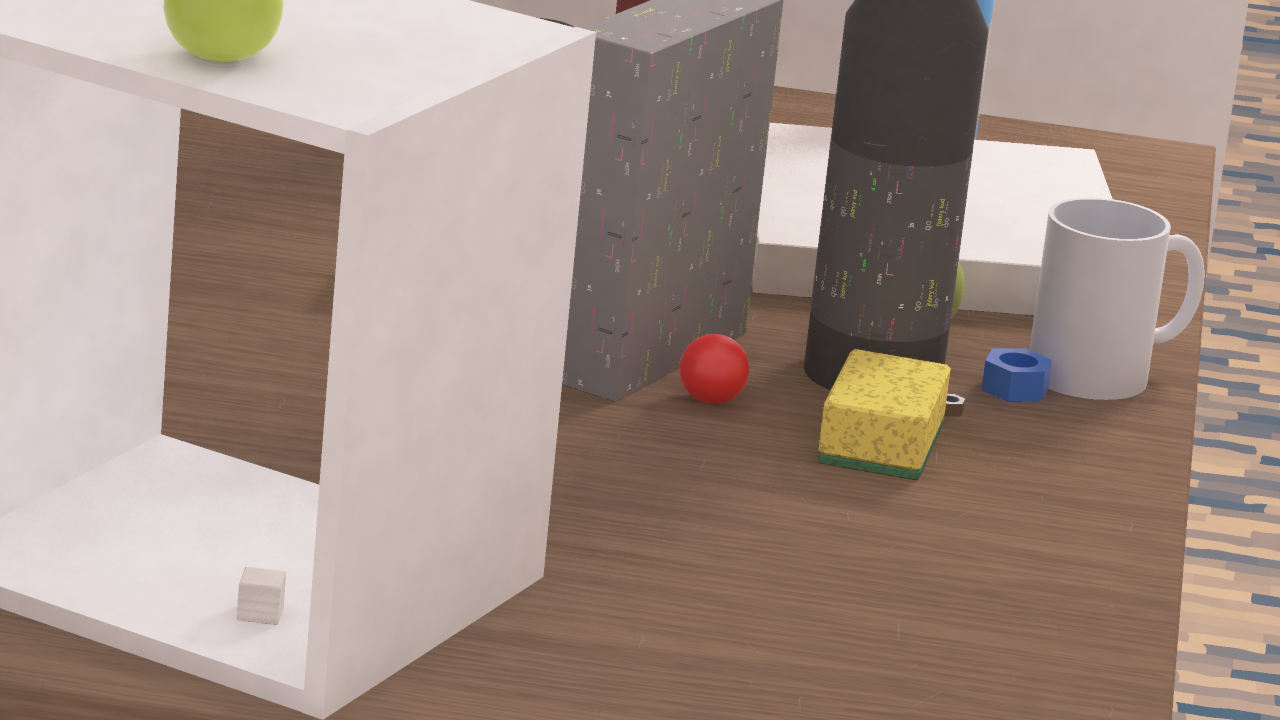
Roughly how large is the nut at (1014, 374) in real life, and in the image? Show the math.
Actual size ≈ 4.0 cm
Opposite edges: (984, 370), (1048, 379)
Size in pixels = √((1048 - 984)² + (379 - 370)²) = 65 px
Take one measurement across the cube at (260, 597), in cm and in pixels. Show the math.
Actual size ≈ 2.9 cm
Opposite edges: (258, 622), (264, 569)
Size in pixels = √((264 - 258)² + (622 - 569)²) = 53 px
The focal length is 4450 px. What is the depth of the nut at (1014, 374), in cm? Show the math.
Depth = focal length · actual size / size in pixels = 4450 · 4.0 / 65 = 273.8 cm
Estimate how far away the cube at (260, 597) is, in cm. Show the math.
Depth = focal length · actual size / size in pixels = 4450 · 2.9 / 53 = 243.5 cm
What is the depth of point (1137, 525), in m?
2.620
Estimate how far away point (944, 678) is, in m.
2.401
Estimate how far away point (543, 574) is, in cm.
247.2
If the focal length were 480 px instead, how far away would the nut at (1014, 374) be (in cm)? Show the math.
Depth = focal length · actual size / size in pixels = 480 · 4.0 / 65 = 29.5 cm
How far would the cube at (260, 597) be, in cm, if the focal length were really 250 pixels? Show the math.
Depth = focal length · actual size / size in pixels = 250 · 2.9 / 53 = 13.7 cm
